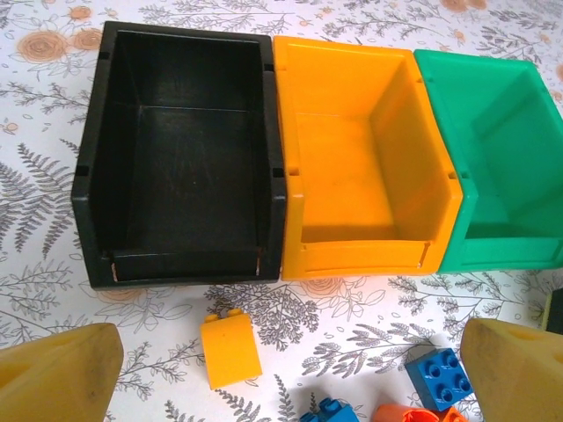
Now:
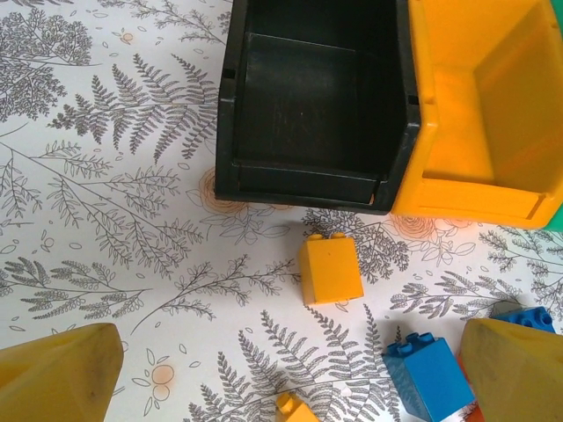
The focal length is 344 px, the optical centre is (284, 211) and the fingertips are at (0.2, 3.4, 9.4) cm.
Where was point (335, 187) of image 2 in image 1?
[218, 263]
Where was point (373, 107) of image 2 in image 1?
[257, 172]
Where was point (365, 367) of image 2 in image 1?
out of view
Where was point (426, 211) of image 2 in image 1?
[314, 274]
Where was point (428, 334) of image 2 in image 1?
[335, 401]
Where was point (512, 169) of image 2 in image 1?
[407, 214]
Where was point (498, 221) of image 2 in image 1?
[391, 273]
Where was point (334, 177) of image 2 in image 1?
[214, 253]
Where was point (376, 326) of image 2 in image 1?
[288, 396]
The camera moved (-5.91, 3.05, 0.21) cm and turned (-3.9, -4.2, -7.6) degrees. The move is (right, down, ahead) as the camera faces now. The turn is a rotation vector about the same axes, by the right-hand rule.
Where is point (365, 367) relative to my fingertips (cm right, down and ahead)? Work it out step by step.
Match in image 1: out of view, so can't triangulate
Depth by eye ≈ 22.8 cm
Right of the camera ≈ 5.4 cm
Down from the camera ≈ 10.5 cm
Offset = (right, down, depth) - fingertips = (5.4, 10.5, 22.8) - (0.2, 3.4, 9.4) = (5.2, 7.1, 13.4) cm
Is that point where the fingertips would close? no
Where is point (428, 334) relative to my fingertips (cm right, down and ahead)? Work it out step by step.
Match in image 1: (335, 401)
Lens distortion: small
With the camera's turn undone = (335, 401) rotated by (3.9, 4.2, 7.6) degrees = (335, 380)
Parallax in x = 335 - 428 = -93 px
Pixels from centre = 335 - 284 = 51 px
Depth = (focal length * move right - pixels from centre * move ahead) / parallax = (344 * (-5.91) - 51 * 0.21) / (-93) = (-2033.04 - 10.71) / (-93) = -2043.75 / (-93) = 22.0 cm
Right of the camera ≈ 9.3 cm
Down from the camera ≈ 7.9 cm
Offset = (right, down, depth) - fingertips = (9.3, 7.9, 22.0) - (0.2, 3.4, 9.4) = (9.1, 4.5, 12.6) cm
Is that point where the fingertips would close? no
